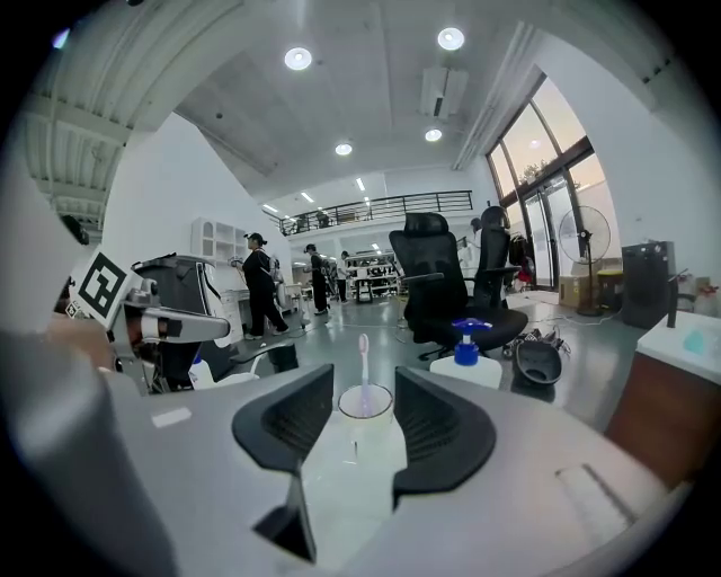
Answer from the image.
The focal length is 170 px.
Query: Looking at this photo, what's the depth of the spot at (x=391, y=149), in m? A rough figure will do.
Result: 4.71
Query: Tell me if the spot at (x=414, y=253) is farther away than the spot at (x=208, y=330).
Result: Yes
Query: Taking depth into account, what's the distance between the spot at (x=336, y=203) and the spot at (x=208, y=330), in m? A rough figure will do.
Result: 6.71
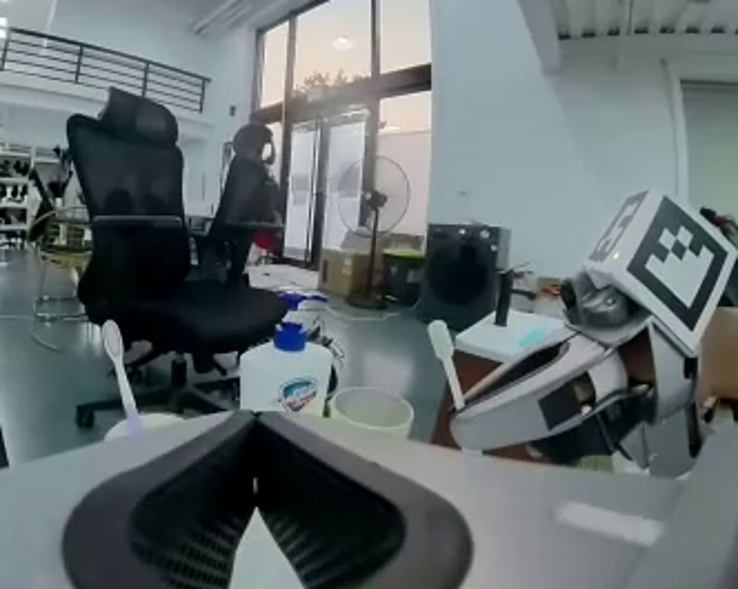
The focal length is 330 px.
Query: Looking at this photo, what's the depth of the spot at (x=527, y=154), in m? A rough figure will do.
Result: 2.98
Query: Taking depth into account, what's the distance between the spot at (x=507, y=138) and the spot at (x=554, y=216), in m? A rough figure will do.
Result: 0.81
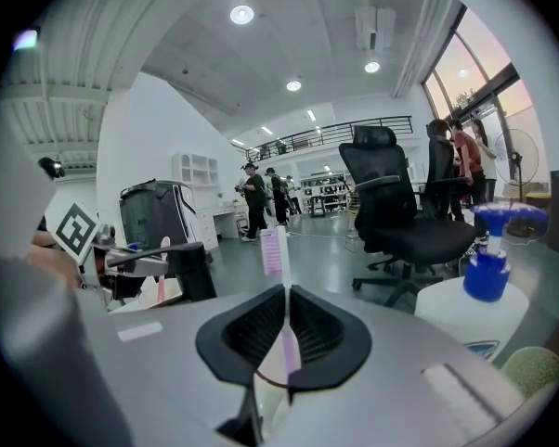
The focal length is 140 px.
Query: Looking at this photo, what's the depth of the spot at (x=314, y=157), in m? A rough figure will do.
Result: 4.95
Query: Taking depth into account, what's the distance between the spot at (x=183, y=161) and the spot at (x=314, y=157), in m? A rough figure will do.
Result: 4.40
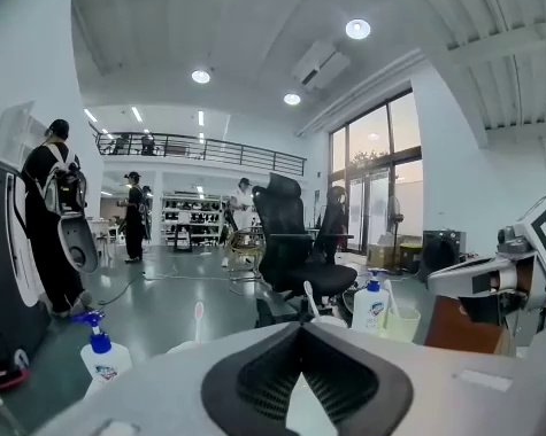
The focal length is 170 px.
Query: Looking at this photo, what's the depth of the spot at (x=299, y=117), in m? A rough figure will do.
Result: 6.06
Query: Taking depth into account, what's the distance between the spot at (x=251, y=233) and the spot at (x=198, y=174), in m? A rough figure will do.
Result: 3.86
